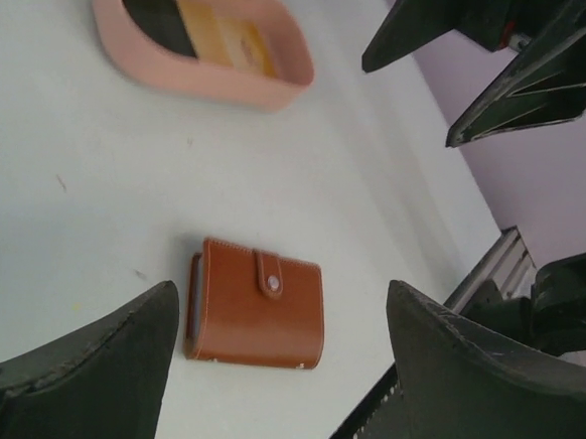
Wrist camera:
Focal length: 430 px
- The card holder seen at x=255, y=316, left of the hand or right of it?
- Left.
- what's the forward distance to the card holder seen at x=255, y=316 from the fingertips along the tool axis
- About 6 centimetres.
